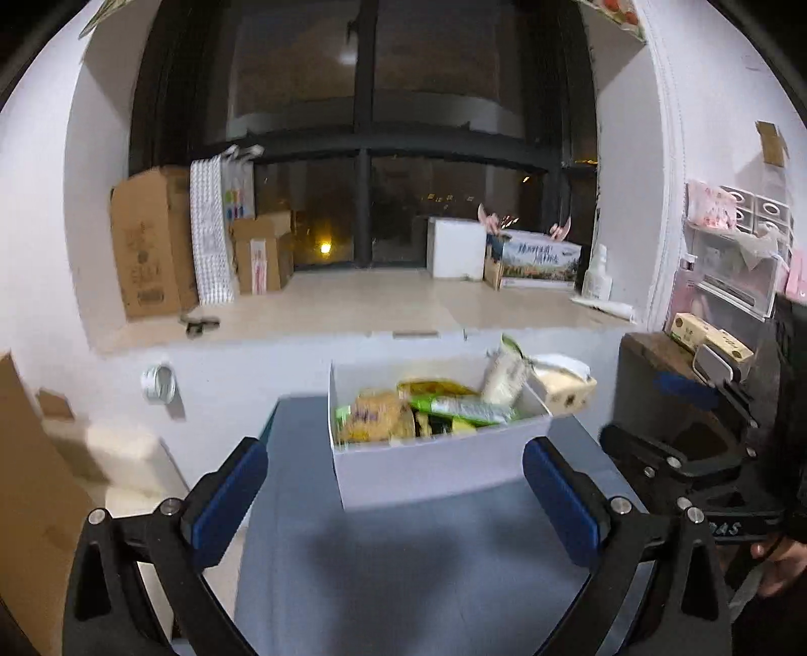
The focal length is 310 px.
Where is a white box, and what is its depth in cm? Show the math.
Pixel: (455, 242)
Edge pixels: (427, 247), (485, 250)
Size in pixels = sqrt((485 - 427)^2 + (250 - 247)^2) = 58 px
Physical size ≈ 17.6 cm
Distance from the camera = focal length * physical size / size in pixels = 310 * 17.6 / 58 = 94.1 cm
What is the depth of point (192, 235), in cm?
64.4
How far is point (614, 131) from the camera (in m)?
0.583
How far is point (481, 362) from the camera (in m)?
0.543
